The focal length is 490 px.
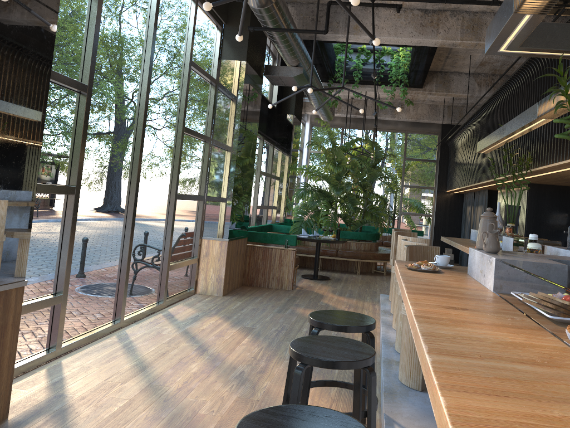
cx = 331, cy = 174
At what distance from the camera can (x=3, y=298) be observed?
2.72 metres

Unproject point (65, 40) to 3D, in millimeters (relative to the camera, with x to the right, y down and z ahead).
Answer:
(-2016, -1007, 3732)

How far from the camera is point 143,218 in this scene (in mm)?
5215

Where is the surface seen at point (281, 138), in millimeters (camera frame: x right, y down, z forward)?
(-1121, -792, 10898)

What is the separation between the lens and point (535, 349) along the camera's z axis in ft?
4.15

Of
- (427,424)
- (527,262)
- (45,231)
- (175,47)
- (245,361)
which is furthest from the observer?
(175,47)

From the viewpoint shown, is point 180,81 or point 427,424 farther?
point 180,81

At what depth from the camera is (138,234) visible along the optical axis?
16.8 feet

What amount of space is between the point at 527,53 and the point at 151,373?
11.1 feet

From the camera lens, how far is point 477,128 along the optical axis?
10498 mm

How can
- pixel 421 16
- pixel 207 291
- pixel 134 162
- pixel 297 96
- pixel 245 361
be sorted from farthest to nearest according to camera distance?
pixel 297 96
pixel 421 16
pixel 207 291
pixel 134 162
pixel 245 361

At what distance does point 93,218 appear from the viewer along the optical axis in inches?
169

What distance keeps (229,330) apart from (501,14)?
4.02 m

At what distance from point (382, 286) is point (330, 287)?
1.07 m

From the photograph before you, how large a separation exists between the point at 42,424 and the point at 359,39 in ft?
21.0

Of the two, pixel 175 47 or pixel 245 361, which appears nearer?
pixel 245 361

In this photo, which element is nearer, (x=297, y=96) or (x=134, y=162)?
(x=134, y=162)

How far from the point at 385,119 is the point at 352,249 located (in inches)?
206

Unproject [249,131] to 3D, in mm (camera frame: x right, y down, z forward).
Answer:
(-1244, -637, 7396)

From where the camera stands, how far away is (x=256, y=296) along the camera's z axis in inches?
273

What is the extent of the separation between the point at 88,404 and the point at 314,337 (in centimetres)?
167

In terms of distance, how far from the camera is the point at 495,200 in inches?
445

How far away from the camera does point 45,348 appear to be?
380cm
